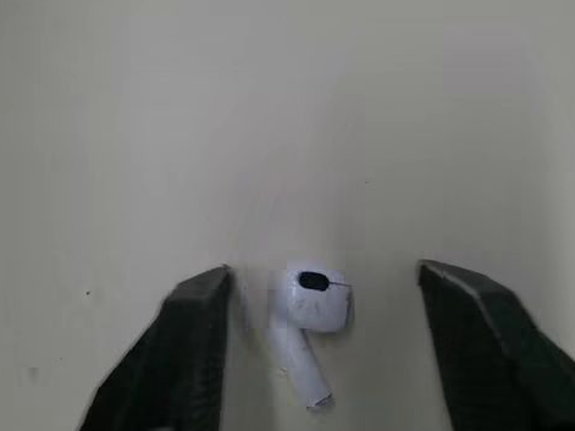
<question>Would you say the white earbud at (x=308, y=307) lies more than 20 centimetres from where the camera is?</question>
<answer>No.</answer>
<question>Point (x=271, y=425) — depth?</question>
<answer>About 9.7 centimetres.</answer>
<question>From where this photo was taken, how far away is point (x=573, y=276)?</question>
<answer>About 10.2 centimetres.</answer>
<question>What depth does the camera see point (x=291, y=180) at?</question>
<answer>About 10.4 centimetres.</answer>
<question>Guess how far point (x=338, y=320) is from the lens.</question>
<answer>About 9.7 centimetres.</answer>
<question>Report the depth value at point (x=484, y=203).</question>
<answer>About 10.3 centimetres.</answer>
<question>Is point (x=460, y=291) less than 16 centimetres from the camera?</question>
<answer>Yes.</answer>
<question>what is distance between the white earbud at (x=308, y=307) and point (x=484, y=203)</question>
<answer>About 4.4 centimetres.</answer>
